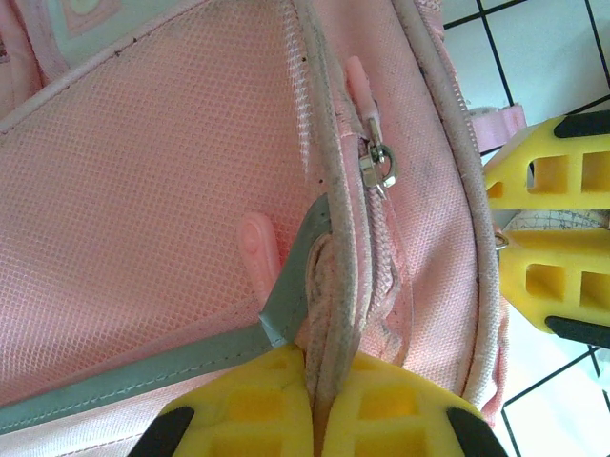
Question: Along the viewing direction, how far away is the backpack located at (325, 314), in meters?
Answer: Roughly 0.077m

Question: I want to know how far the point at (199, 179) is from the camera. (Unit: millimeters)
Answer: Roughly 111mm

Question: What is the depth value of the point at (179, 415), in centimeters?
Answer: Roughly 6.2cm

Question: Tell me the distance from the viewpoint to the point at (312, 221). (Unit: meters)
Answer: Roughly 0.085m

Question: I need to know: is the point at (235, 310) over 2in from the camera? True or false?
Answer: True

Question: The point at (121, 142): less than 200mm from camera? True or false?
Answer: True

